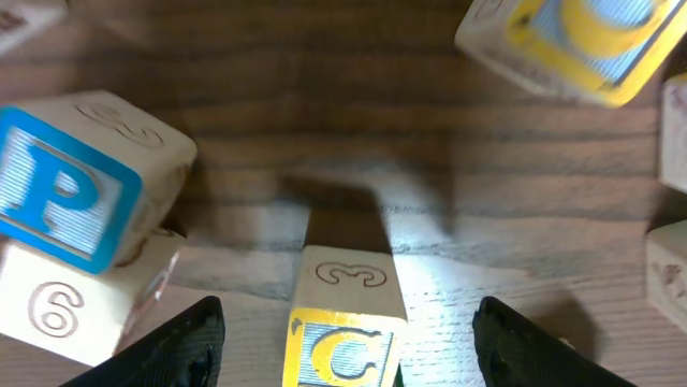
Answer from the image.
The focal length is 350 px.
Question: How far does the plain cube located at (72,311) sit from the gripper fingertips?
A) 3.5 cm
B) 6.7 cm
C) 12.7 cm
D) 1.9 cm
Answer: B)

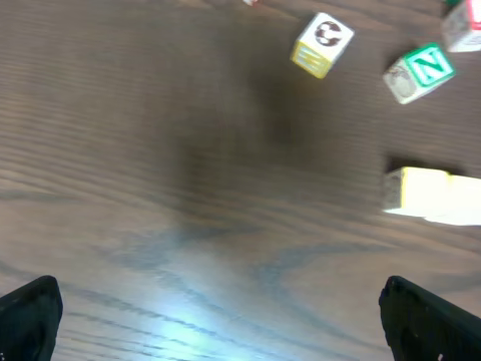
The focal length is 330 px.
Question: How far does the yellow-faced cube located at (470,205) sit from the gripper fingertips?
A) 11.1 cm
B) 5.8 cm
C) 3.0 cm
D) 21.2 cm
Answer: D)

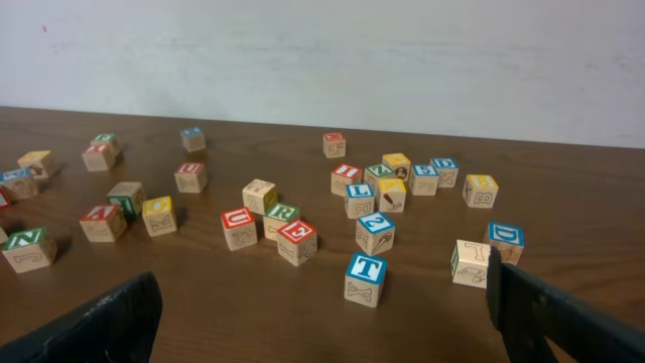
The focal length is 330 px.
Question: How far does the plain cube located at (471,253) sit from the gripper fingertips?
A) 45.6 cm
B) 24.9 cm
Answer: B)

